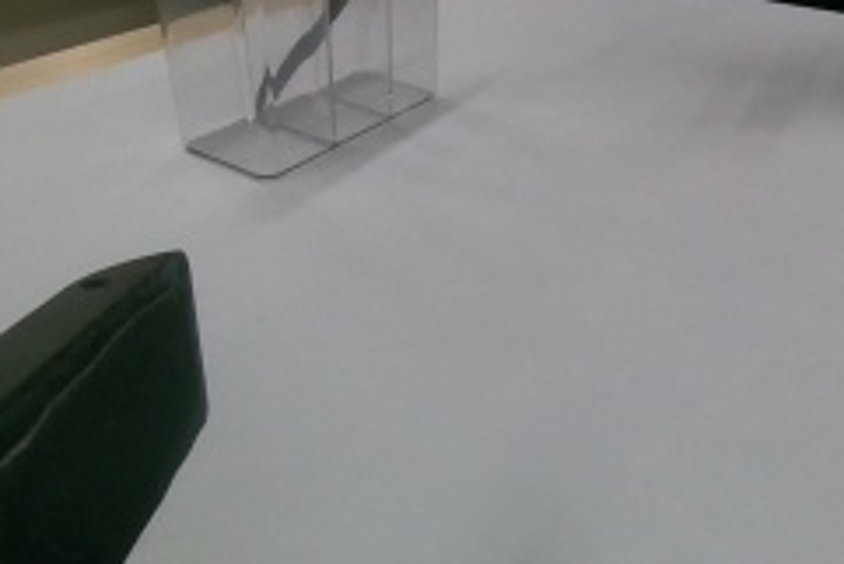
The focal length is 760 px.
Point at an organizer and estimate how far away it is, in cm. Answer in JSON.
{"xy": [285, 26], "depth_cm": 30.6}
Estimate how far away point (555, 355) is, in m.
0.245
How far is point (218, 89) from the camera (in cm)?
31.8
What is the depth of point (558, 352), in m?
0.246
